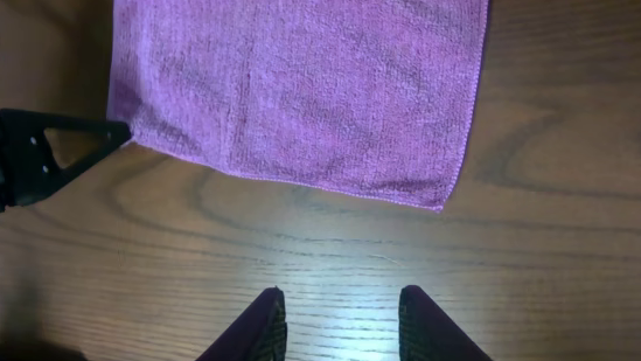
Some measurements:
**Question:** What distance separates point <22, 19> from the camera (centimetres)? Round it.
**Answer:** ~38 cm

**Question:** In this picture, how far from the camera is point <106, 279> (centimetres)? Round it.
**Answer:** ~36 cm

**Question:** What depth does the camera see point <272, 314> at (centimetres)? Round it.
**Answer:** ~8 cm

